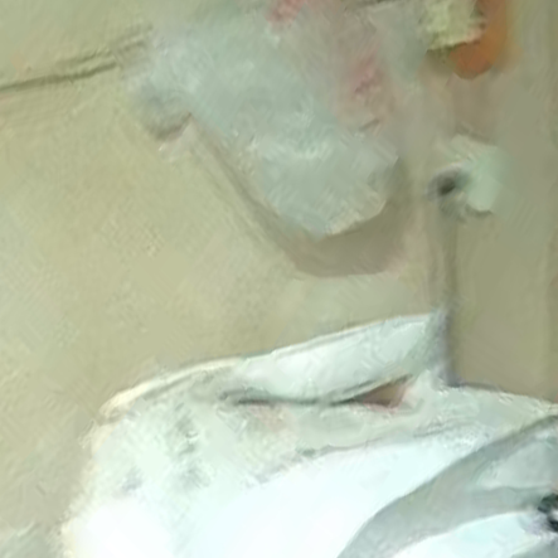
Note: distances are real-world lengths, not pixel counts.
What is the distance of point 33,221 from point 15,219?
0.02 meters

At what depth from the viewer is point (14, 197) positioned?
1293 mm

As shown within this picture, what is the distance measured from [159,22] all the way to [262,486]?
595 mm

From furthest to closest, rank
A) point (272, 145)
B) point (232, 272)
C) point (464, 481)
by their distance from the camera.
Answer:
point (232, 272) > point (272, 145) > point (464, 481)

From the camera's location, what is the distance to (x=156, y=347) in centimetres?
144.6

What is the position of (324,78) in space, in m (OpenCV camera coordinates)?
(0.055, -0.243, 1.187)

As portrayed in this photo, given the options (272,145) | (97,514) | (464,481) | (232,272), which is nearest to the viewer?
(464,481)

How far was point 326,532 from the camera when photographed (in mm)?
1058

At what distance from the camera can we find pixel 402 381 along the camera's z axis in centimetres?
137.4

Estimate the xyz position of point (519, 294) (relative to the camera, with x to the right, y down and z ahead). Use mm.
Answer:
(358, 23, 1450)

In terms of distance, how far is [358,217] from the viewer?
48.12 inches

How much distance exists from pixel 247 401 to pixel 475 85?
52.0 centimetres

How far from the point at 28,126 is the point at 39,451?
475 mm

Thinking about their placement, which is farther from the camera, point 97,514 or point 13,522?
point 13,522

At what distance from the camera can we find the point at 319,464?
3.494ft

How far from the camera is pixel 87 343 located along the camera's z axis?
4.637 ft

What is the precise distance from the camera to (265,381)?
1345 millimetres

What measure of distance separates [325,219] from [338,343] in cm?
21.6

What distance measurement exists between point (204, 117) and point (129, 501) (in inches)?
18.68

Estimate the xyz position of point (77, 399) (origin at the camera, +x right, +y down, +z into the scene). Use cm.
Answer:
(-29.1, 17.5, 139.7)

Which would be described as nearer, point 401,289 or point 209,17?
point 209,17

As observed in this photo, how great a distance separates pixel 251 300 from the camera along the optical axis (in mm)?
1414

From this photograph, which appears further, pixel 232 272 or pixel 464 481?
pixel 232 272
